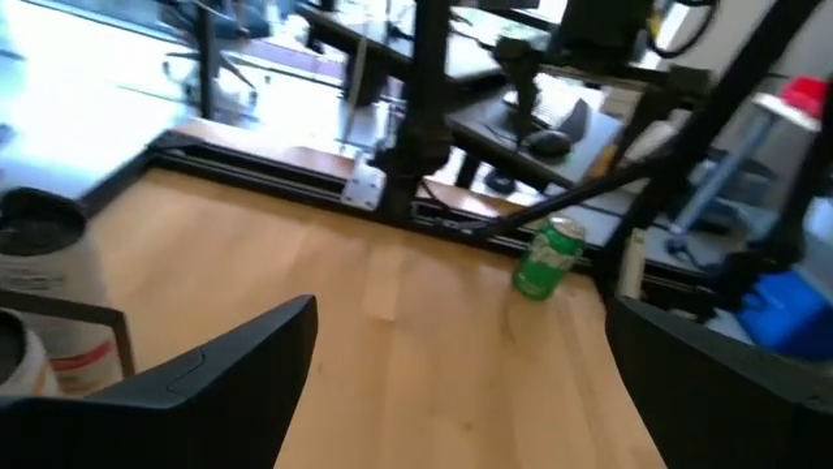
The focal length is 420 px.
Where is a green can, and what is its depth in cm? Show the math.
Location: (549, 255)
Endpoints: (527, 297), (572, 219)
Span in pixels = √((572 - 527)² + (297 - 219)²) = 90 px
True span ≈ 12.8 cm
Depth = focal length × true span / span in pixels = 420 × 12.8 / 90 = 59.7 cm
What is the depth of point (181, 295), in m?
0.46
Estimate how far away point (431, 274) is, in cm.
60.1
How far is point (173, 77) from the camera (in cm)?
265.8
